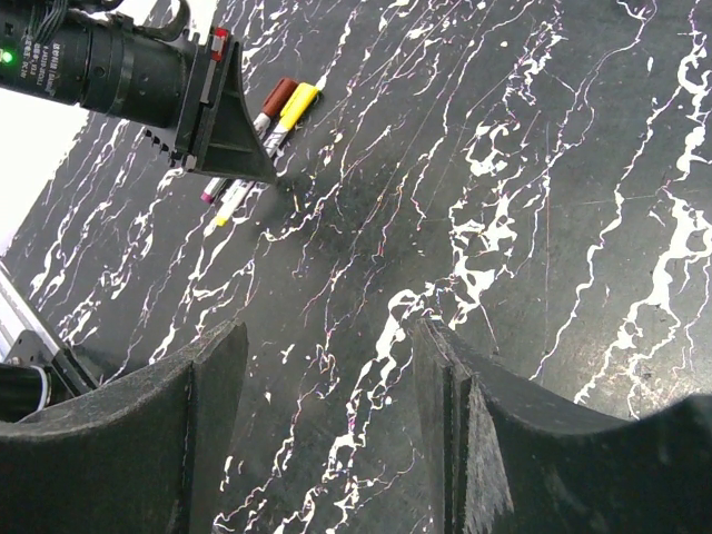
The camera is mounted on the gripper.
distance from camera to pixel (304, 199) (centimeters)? Depth: 40.4 centimeters.
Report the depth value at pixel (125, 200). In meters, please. Its depth is about 0.539 meters.
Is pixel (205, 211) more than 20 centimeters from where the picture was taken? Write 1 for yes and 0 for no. 1
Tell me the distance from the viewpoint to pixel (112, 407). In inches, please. About 3.0 inches from the camera.
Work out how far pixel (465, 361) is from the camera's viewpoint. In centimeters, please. The camera is 10.2 centimeters from pixel (465, 361).
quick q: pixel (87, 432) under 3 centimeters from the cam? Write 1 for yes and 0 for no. 0
